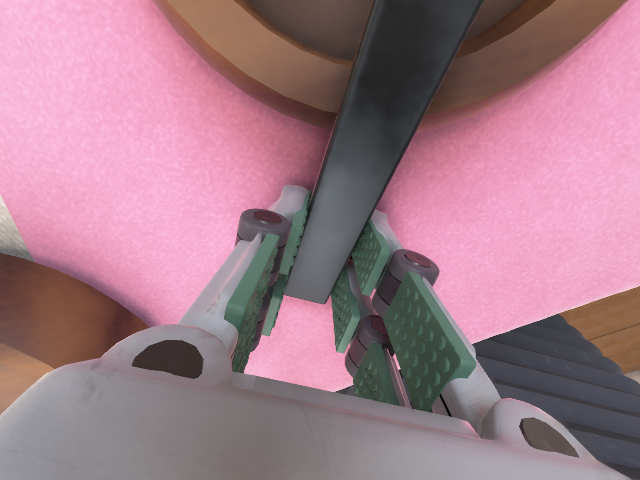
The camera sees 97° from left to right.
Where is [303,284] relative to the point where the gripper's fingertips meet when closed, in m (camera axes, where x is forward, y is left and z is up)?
(0.014, 0.009, -0.013)

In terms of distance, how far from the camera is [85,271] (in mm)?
154

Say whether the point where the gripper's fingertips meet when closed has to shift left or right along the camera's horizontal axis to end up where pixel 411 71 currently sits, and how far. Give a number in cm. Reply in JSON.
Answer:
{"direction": "right", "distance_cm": 2.4}

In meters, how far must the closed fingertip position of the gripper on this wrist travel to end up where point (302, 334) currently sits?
0.066

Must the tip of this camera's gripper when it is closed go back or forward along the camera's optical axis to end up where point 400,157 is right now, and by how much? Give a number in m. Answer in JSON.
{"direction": "back", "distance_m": 0.036}

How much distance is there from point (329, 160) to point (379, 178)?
19mm

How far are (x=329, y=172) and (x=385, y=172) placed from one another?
19mm

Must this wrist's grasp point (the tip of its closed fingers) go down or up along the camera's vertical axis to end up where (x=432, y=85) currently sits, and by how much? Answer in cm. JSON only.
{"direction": "up", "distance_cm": 5.2}

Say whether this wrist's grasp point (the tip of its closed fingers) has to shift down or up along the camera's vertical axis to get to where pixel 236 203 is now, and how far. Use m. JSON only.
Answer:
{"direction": "up", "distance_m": 0.027}

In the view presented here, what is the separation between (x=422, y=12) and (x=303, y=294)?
0.121 metres

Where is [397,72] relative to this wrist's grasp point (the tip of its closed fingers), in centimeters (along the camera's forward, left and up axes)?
(-5.2, -2.0, 5.5)

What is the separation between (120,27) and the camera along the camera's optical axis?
108 millimetres

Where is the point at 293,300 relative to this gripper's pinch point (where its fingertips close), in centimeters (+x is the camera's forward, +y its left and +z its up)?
(3.3, 1.6, -2.6)

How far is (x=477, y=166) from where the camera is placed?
0.422 ft

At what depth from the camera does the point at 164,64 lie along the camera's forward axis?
4.45 inches

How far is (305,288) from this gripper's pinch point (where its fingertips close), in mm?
24

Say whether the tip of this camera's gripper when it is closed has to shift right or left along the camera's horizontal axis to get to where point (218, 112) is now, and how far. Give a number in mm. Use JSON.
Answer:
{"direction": "left", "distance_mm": 44}

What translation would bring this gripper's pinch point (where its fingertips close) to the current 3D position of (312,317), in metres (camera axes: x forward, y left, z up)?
(0.038, 0.005, -0.037)

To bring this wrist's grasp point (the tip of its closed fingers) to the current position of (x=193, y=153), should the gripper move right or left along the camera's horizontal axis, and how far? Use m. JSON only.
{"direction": "left", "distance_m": 0.058}

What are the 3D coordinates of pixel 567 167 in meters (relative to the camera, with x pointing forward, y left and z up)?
(0.129, -0.113, 0.033)
